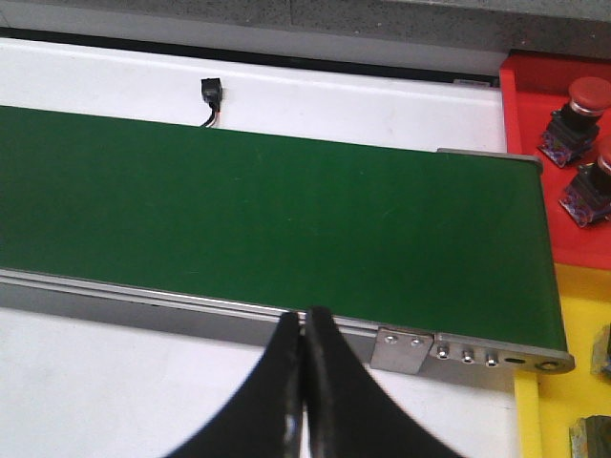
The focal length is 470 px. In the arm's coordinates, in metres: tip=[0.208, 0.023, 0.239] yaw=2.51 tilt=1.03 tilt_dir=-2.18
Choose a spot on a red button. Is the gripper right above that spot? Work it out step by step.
Red button: at (590, 91)
Where the gripper would land: below the image
Error right in the image ≈ 0.223 m
Error up in the image ≈ 0.270 m
Image right, in the arm's axes = (cos(yaw), sin(yaw)) = (cos(2.51), sin(2.51)) = (-0.807, 0.590)
Image up, in the arm's axes = (-sin(yaw), cos(yaw)) = (-0.590, -0.807)
Move = error right · image right + error up · image up = 0.223 · (-0.807, 0.590) + 0.270 · (-0.590, -0.807) = (-0.339, -0.086) m
Goal = tip + move = (0.208, 0.023) + (-0.339, -0.086) = (-0.131, -0.063) m
Length of the move = √((-0.339)² + (-0.086)²) = 0.350 m
Lined up (within 0.02 m)? 0.350 ≥ 0.02, so no
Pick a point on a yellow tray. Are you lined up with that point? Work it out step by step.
Yellow tray: at (552, 401)
Where the gripper would land: below the image
Error right in the image ≈ 0.151 m
Error up in the image ≈ 0.052 m
Image right, in the arm's axes = (cos(yaw), sin(yaw)) = (cos(2.51), sin(2.51)) = (-0.807, 0.590)
Image up, in the arm's axes = (-sin(yaw), cos(yaw)) = (-0.590, -0.807)
Move = error right · image right + error up · image up = 0.151 · (-0.807, 0.590) + 0.052 · (-0.590, -0.807) = (-0.153, 0.047) m
Goal = tip + move = (0.208, 0.023) + (-0.153, 0.047) = (0.055, 0.070) m
Length of the move = √((-0.153)² + 0.047²) = 0.160 m
Lined up (within 0.02 m)? 0.160 ≥ 0.02, so no
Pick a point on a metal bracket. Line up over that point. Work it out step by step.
Metal bracket: at (402, 350)
Where the gripper would land: below the image
Error right in the image ≈ 0.050 m
Error up in the image ≈ 0.071 m
Image right, in the arm's axes = (cos(yaw), sin(yaw)) = (cos(2.51), sin(2.51)) = (-0.807, 0.590)
Image up, in the arm's axes = (-sin(yaw), cos(yaw)) = (-0.590, -0.807)
Move = error right · image right + error up · image up = 0.050 · (-0.807, 0.590) + 0.071 · (-0.590, -0.807) = (-0.082, -0.028) m
Goal = tip + move = (0.208, 0.023) + (-0.082, -0.028) = (0.126, -0.005) m
Length of the move = √((-0.082)² + (-0.028)²) = 0.087 m
Lined up to begin with (within 0.02 m)? 0.087 ≥ 0.02, so no
